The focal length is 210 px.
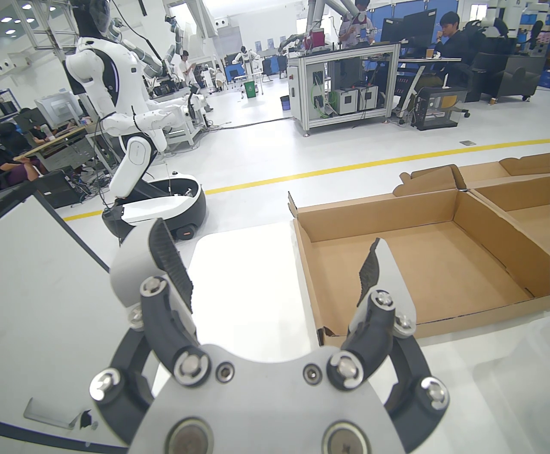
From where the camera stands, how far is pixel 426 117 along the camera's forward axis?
239.9 centimetres

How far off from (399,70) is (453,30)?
2.427ft

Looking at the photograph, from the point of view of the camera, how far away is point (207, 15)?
5112mm

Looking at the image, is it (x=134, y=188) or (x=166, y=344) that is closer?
(x=166, y=344)

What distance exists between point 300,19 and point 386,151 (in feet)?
18.467

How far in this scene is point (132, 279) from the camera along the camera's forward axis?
0.079 metres

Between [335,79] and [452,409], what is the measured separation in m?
3.515

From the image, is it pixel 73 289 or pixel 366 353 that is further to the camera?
pixel 73 289

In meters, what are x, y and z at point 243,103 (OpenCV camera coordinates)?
(-0.661, -3.398, 5.423)

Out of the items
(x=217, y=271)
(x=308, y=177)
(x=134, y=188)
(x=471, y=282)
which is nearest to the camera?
(x=471, y=282)

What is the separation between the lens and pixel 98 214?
2.227 metres

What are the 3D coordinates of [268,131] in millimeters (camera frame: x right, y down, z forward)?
(5, -1606, 3333)

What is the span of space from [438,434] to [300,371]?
0.259 m

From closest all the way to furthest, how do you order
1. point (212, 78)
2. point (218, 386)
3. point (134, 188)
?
1. point (218, 386)
2. point (134, 188)
3. point (212, 78)

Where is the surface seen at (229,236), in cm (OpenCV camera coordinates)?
(-8.9, 1.4, 48.1)

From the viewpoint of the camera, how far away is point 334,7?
100.58 inches

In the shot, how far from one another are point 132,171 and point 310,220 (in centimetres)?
140.0

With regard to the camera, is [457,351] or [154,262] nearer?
[154,262]

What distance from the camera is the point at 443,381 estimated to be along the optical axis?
21.2 cm

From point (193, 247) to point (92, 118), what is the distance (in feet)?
10.644

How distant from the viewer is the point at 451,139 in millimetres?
2130

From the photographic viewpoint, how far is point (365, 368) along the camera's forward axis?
0.060 metres

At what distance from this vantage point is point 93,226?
204.0cm
